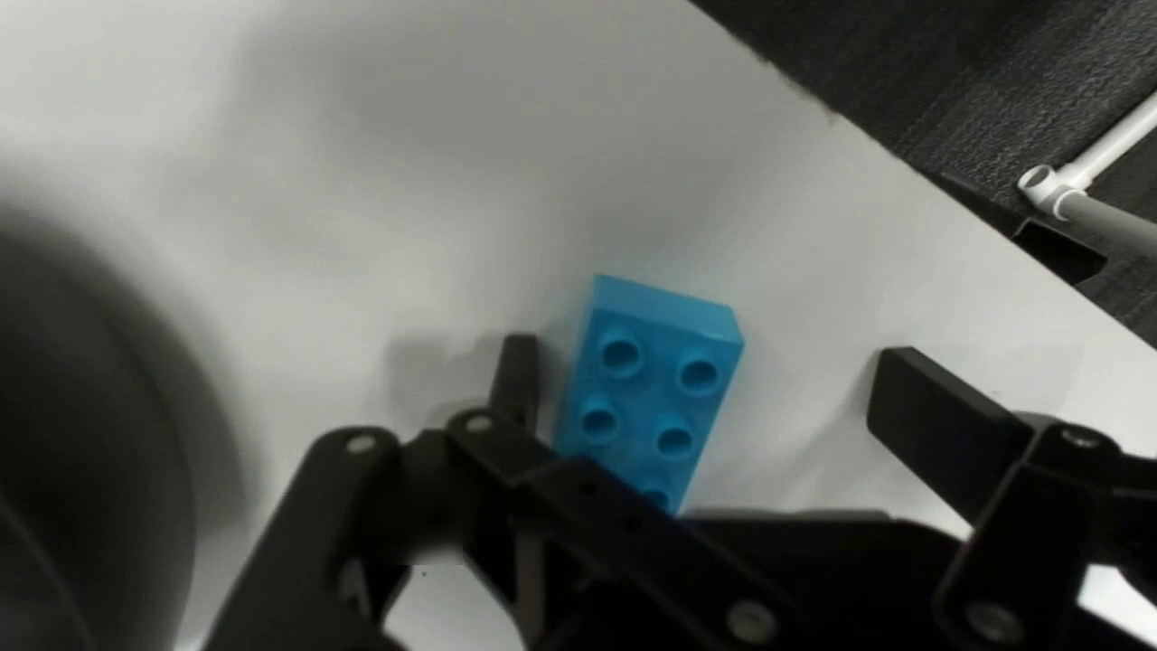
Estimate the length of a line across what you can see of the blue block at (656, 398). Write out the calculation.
Actual span ≈ 3.0 cm
Endpoints: (569, 374), (717, 415)
Span in the image = √((717 − 569)² + (415 − 374)²) = 154 px
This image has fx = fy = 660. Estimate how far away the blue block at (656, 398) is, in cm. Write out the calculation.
Distance from the camera = focal length × actual span / span in the image = 660 × 3.0 / 154 = 12.9 cm
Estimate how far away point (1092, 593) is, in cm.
16.3
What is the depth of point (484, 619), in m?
0.192
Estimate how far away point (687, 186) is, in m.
0.133
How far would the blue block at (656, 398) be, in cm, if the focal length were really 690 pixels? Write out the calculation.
Distance from the camera = focal length × actual span / span in the image = 690 × 3.0 / 154 = 13.4 cm
